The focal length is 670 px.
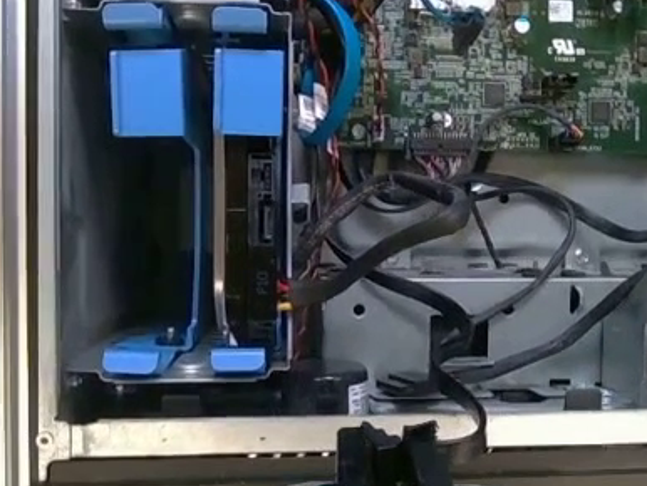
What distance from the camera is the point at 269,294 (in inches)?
7.98

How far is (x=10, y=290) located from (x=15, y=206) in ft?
0.142

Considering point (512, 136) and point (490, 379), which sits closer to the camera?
point (490, 379)

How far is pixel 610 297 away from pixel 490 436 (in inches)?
3.50

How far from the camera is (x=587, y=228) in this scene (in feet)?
1.171

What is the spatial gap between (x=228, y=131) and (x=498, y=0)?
0.676 ft

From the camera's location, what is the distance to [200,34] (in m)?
0.211

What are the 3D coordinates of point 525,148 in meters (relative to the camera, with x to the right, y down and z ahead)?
(0.106, -0.050, 0.347)

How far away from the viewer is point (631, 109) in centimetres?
35.2

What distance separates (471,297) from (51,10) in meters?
0.179

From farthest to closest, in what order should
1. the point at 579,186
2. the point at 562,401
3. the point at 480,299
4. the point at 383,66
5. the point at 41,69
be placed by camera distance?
the point at 579,186 > the point at 383,66 > the point at 480,299 > the point at 562,401 > the point at 41,69

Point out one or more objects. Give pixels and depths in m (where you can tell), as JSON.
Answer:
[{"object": "black wire", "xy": [357, 270]}, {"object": "blue wire", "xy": [347, 41]}, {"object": "disk", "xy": [262, 200], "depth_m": 0.208}]

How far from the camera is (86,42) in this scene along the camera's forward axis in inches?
8.36

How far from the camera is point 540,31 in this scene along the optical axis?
34.6cm

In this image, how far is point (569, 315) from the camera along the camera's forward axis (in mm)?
269

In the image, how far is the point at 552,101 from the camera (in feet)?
1.141

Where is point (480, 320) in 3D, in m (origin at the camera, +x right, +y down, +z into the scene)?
(0.062, 0.031, 0.263)

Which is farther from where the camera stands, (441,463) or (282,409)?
(282,409)
